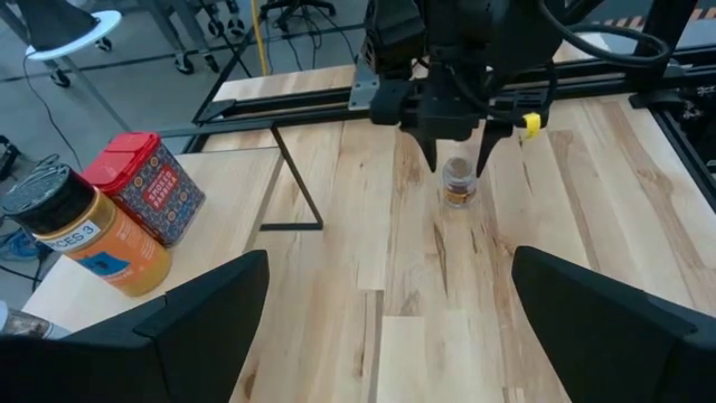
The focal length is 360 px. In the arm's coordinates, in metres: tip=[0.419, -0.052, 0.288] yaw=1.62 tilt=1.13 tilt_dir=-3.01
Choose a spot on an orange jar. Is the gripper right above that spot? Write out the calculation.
Orange jar: at (56, 205)
Spot straight below the gripper: below the image
Offset right in the image: about -0.209 m
Offset up in the image: about 0.092 m
Image right, in the arm's axes = (cos(yaw), sin(yaw)) = (cos(1.62), sin(1.62)) = (-0.049, 0.999)
Image up, in the arm's axes = (-sin(yaw), cos(yaw)) = (-0.999, -0.049)
Move = offset right * image right + offset up * image up = -0.209 * (-0.049, 0.999) + 0.092 * (-0.999, -0.049) = (-0.082, -0.213) m
Goal = tip + move = (0.419, -0.052) + (-0.082, -0.213) = (0.337, -0.265) m
Distance to move = sqrt((-0.082)^2 + (-0.213)^2) = 0.228 m
Lined up (within 0.02 m)? 0.228 >= 0.02, so no
